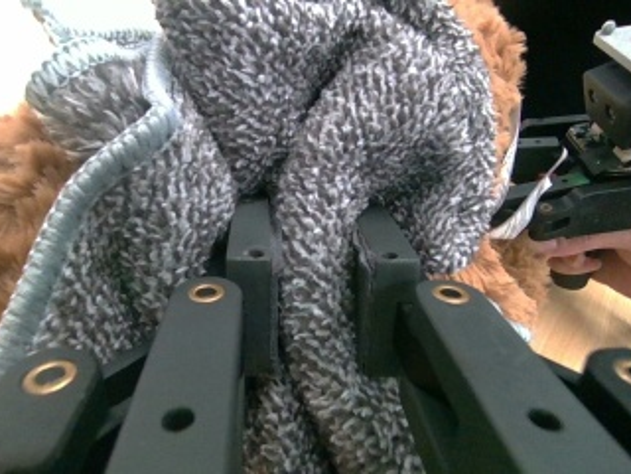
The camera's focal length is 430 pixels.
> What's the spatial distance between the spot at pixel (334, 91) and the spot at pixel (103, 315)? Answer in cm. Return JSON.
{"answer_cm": 6.8}
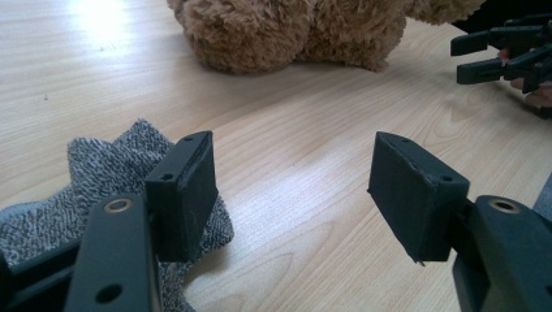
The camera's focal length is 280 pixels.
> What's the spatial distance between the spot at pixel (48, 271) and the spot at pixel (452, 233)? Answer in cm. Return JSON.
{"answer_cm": 10.0}
